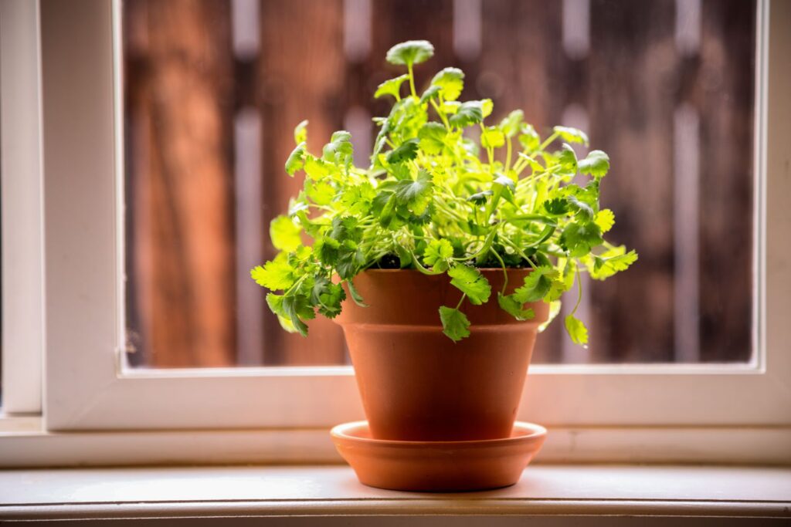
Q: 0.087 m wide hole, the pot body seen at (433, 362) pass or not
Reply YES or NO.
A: NO
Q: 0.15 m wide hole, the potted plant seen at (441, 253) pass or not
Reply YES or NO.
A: NO
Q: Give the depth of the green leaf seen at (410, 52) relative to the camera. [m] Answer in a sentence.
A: It's about 0.81 m away.
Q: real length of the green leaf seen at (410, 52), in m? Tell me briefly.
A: About 0.03 m, I think.
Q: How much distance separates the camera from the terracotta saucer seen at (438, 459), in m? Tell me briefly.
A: Somewhere near 0.80 m.
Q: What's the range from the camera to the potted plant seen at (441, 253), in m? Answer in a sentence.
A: I'd say 0.77 m.
